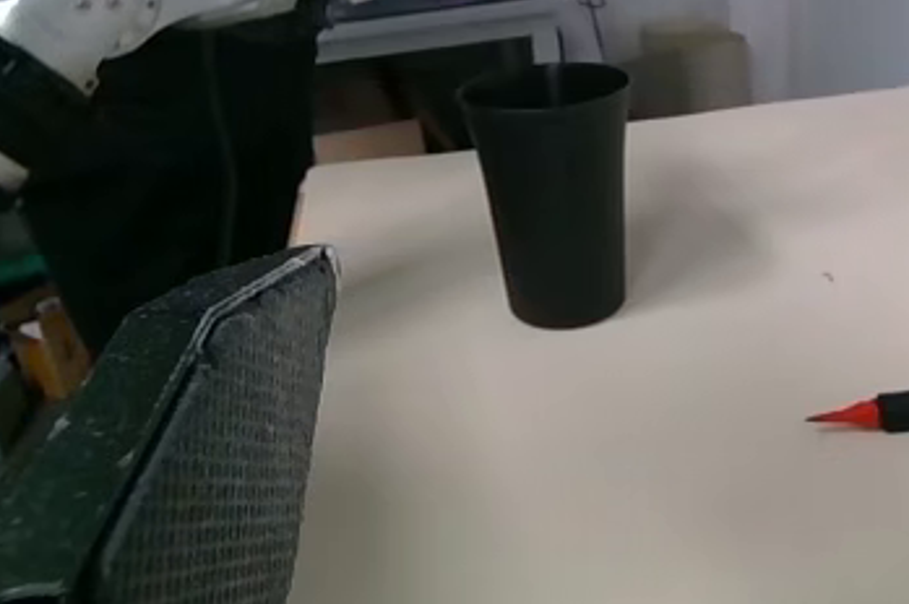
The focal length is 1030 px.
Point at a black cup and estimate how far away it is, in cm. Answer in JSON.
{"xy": [561, 186], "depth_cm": 46.4}
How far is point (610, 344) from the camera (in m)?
0.489
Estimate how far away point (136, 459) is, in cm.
6.2
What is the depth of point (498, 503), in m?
0.386
